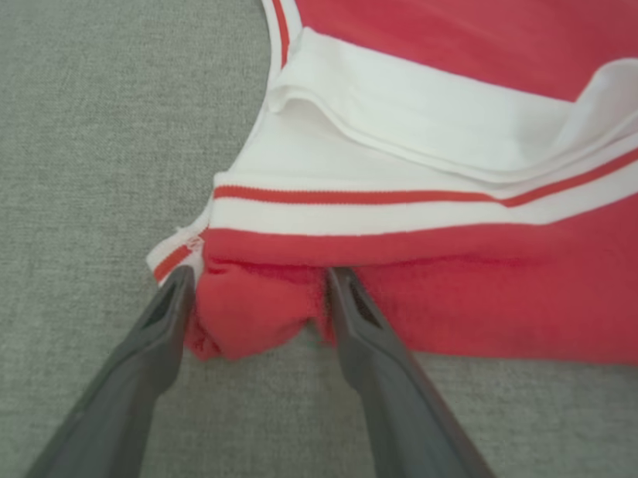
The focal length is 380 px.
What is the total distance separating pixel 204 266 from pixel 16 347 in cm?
5.4

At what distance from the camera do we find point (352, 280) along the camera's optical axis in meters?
0.10

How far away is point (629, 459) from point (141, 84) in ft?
0.60

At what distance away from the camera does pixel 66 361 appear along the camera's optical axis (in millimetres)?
87

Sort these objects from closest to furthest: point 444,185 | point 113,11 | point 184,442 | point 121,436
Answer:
point 121,436 < point 184,442 < point 444,185 < point 113,11

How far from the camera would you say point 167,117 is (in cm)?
12.5

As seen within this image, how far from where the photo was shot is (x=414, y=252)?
0.10m

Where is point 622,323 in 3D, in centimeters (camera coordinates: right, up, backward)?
(7.9, -2.2, -11.0)

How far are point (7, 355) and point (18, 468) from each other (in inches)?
1.08

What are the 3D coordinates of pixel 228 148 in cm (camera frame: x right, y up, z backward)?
(-3.0, 3.0, -12.2)

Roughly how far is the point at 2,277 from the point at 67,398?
0.04m

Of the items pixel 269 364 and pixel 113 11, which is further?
pixel 113 11

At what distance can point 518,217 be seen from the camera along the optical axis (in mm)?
117

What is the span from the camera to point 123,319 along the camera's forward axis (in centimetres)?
9.3

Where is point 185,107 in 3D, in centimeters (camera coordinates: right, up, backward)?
(-4.7, 4.7, -12.8)

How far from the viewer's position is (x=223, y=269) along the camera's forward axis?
0.09 m

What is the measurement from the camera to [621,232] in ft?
0.40

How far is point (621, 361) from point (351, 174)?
8.6cm

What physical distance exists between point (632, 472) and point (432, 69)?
0.13 metres

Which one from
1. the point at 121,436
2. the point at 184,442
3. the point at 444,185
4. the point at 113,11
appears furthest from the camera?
the point at 113,11

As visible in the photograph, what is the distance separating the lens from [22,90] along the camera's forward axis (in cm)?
12.3

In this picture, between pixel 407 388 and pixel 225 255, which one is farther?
pixel 225 255
